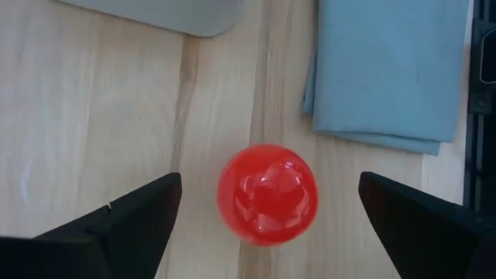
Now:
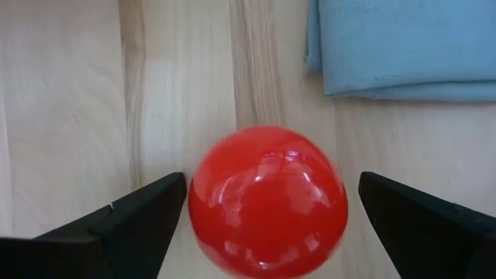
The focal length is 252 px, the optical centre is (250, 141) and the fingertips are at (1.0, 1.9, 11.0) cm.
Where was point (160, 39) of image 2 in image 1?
[207, 74]
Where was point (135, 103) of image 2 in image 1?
[182, 114]
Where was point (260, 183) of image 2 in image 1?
[267, 181]
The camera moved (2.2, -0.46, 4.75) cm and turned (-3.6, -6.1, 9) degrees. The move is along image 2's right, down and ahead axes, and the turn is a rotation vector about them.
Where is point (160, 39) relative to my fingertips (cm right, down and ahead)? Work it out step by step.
In image 1: (207, 74)
Lens distortion: small
Without the rotation = (207, 74) rotated by (3.6, 6.1, -9) degrees = (222, 63)
Parallax in x = 222 - 160 = 62 px
Pixels from centre = 222 - 250 = -28 px
Depth = (focal length * move right - pixels from centre * move ahead) / parallax = (252 * 2.2 - (-28) * 4.75) / 62 = (554.4 - (-133)) / 62 = 687.4 / 62 = 11.1 cm
Right of the camera = (x - centre x) * depth / focal length = (160 - 250) * 11.1 / 252 = -4.0 cm
Down from the camera = (y - centre y) * depth / focal length = (39 - 141) * 11.1 / 252 = -4.5 cm
From the fingertips = (right, down, depth) - fingertips = (-4.0, -4.5, 11.1) - (1.0, 1.9, 11.0) = (-5.0, -6.4, 0.1) cm
Would closing now pinch that exact spot? no
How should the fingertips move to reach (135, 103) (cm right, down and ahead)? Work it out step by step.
In image 1: (182, 114)
Lens distortion: small
Without the rotation = (182, 114) rotated by (3.6, 6.1, -9) degrees = (205, 107)
Parallax in x = 205 - 135 = 70 px
Pixels from centre = 205 - 250 = -45 px
Depth = (focal length * move right - pixels from centre * move ahead) / parallax = (252 * 2.2 - (-45) * 4.75) / 70 = (554.4 - (-213.75)) / 70 = 768.15 / 70 = 11.0 cm
Right of the camera = (x - centre x) * depth / focal length = (135 - 250) * 11.0 / 252 = -5.0 cm
Down from the camera = (y - centre y) * depth / focal length = (103 - 141) * 11.0 / 252 = -1.7 cm
From the fingertips = (right, down, depth) - fingertips = (-5.0, -1.7, 11.0) - (1.0, 1.9, 11.0) = (-6.0, -3.6, 0.0) cm
Would closing now pinch that exact spot? no
